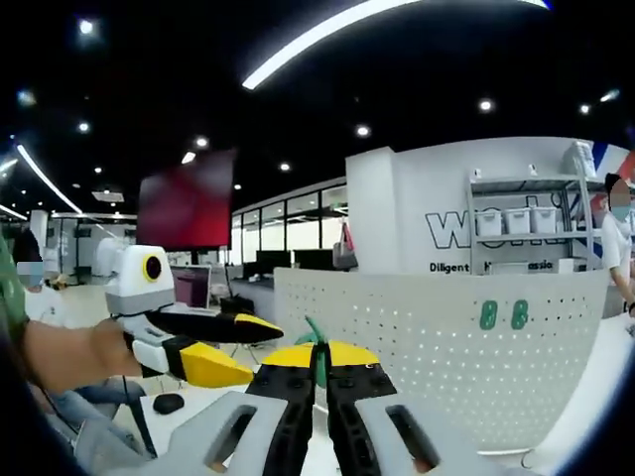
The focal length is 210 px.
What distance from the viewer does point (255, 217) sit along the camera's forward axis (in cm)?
579.6

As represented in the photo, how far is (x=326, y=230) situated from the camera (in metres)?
4.085

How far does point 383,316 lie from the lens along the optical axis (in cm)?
32.9

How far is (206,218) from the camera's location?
0.624m

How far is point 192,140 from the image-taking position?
2800 mm

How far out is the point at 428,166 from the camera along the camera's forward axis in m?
2.410

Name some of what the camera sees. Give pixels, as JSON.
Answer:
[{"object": "green hook", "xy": [319, 334]}]

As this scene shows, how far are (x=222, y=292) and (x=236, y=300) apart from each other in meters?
2.495

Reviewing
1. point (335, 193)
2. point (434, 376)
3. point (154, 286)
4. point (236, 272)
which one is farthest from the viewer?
point (236, 272)

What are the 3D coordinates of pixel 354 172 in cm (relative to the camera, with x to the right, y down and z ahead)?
(48.8, -106.0, 287.7)

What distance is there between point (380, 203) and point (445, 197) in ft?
2.889

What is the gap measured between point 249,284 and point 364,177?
2115mm

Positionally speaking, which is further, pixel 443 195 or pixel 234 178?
pixel 443 195

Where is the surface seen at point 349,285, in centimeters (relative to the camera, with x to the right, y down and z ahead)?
(5.3, 7.2, 37.6)

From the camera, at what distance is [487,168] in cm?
187.7

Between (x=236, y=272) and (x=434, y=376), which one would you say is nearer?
(x=434, y=376)

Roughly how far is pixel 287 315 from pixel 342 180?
3.646m

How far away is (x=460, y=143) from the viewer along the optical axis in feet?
6.820
